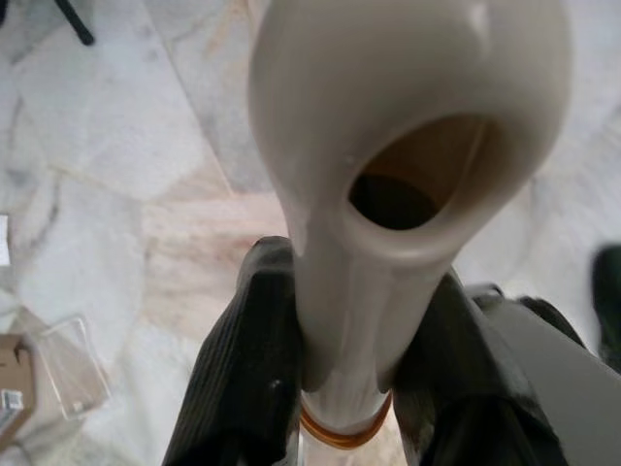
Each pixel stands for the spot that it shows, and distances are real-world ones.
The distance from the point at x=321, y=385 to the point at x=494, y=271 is 0.616 metres.
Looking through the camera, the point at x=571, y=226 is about 0.602 metres away.
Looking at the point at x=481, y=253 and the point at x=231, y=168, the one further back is the point at x=231, y=168.
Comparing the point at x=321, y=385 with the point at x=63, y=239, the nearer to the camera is the point at x=321, y=385.
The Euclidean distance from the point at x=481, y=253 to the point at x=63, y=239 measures 0.789 metres.
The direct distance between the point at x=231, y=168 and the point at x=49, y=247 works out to 0.421 metres.
